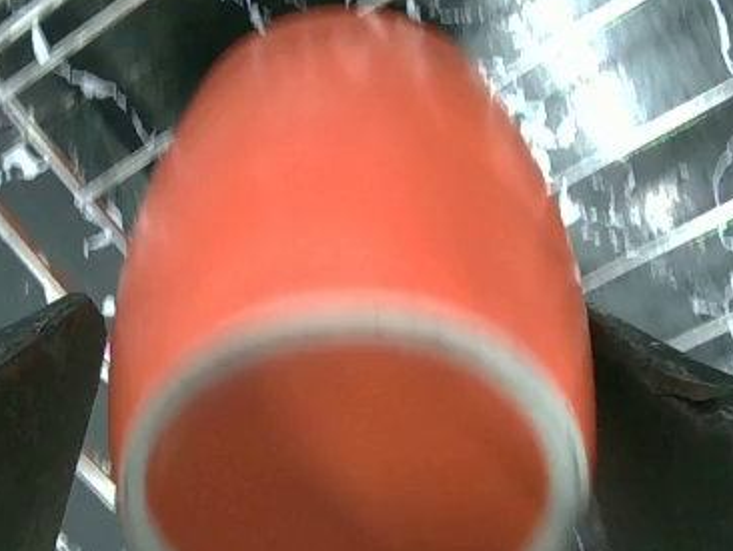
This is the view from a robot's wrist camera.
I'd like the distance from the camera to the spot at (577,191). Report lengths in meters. Roughly 0.217m from the viewpoint.
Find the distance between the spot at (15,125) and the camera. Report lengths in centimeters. About 20.6cm.
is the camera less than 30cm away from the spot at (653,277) yes
